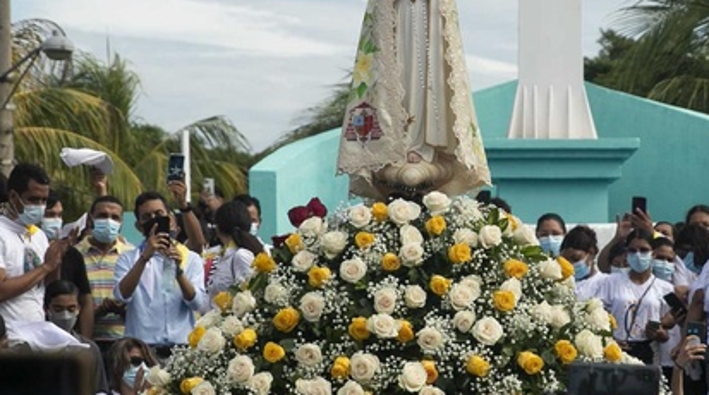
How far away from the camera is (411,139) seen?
1107 cm

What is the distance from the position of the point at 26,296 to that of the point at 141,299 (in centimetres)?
142

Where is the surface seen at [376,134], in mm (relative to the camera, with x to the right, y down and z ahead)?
(124, -349, 11051)

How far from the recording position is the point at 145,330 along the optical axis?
12.4 metres

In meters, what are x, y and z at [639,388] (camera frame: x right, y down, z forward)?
(0.66, 0.44, 4.56)

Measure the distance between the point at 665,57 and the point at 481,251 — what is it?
2512 cm

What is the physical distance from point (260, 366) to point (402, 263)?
716 millimetres

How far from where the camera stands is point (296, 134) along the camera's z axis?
39.9 meters

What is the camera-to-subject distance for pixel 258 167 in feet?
67.2

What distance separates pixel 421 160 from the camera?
11048 mm

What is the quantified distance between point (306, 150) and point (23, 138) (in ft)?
19.8

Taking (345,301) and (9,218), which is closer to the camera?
(345,301)

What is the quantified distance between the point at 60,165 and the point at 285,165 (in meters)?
6.25

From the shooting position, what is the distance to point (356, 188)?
11577mm

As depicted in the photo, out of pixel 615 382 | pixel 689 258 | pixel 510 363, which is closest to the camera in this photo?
pixel 615 382

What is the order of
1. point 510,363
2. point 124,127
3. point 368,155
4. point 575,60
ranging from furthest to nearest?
point 124,127 > point 575,60 > point 368,155 > point 510,363

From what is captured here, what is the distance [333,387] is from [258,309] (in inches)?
21.5

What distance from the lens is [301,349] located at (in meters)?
7.61

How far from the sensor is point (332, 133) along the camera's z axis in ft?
73.5

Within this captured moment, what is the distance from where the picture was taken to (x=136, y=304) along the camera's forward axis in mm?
12429

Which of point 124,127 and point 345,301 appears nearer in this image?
point 345,301

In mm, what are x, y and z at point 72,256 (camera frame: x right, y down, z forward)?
(-1756, 369, 12507)

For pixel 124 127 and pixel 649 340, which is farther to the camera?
pixel 124 127
